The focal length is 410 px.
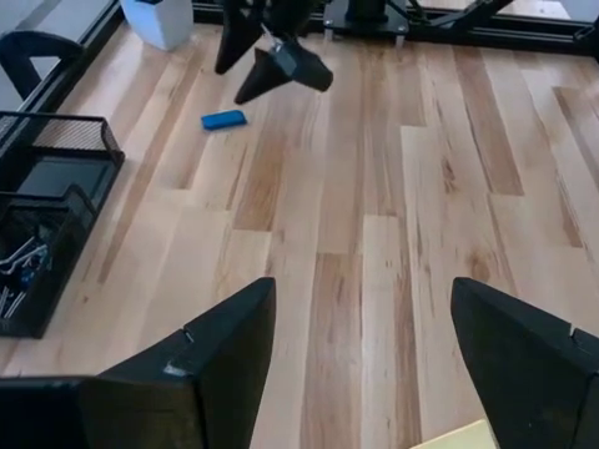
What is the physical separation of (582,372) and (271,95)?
0.51 meters

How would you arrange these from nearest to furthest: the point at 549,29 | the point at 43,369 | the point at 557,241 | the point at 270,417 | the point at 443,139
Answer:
the point at 270,417, the point at 43,369, the point at 557,241, the point at 443,139, the point at 549,29

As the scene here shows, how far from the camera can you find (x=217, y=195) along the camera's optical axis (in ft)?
1.38

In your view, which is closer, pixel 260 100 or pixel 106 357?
pixel 106 357

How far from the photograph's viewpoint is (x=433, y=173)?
1.439 feet

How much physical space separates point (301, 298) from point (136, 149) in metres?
0.26

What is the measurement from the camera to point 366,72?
21.86 inches

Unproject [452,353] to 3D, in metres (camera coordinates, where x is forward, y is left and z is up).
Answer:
(0.318, -0.125, -0.105)

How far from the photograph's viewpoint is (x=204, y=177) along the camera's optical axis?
43.6cm

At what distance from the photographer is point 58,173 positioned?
43.7 centimetres

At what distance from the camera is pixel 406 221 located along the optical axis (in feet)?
1.31

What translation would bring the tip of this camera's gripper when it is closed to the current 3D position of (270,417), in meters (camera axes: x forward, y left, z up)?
(0.186, 0.041, -0.120)

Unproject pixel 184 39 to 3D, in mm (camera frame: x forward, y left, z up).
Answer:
(591, 163, 263)

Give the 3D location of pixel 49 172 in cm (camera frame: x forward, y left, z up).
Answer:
(43.8, 25.6, 5.3)

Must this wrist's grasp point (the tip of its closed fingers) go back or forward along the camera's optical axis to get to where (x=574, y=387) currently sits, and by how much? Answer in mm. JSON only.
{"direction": "back", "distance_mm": 50}

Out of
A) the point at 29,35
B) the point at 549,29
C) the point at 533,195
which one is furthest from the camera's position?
the point at 549,29

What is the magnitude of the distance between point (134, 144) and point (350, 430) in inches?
14.60

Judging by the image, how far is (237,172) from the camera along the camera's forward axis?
0.44 m

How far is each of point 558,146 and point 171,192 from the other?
451mm

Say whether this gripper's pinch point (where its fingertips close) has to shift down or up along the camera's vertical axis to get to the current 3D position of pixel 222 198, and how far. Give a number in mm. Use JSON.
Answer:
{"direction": "up", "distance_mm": 46}

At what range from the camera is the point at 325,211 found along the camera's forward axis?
0.41 metres

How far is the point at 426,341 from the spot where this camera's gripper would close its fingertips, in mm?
245

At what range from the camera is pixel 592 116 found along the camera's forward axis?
1.643ft

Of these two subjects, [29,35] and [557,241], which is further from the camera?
[29,35]

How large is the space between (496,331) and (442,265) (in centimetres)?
30.2

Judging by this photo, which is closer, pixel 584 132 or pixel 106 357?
pixel 106 357

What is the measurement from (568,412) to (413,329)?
282 mm
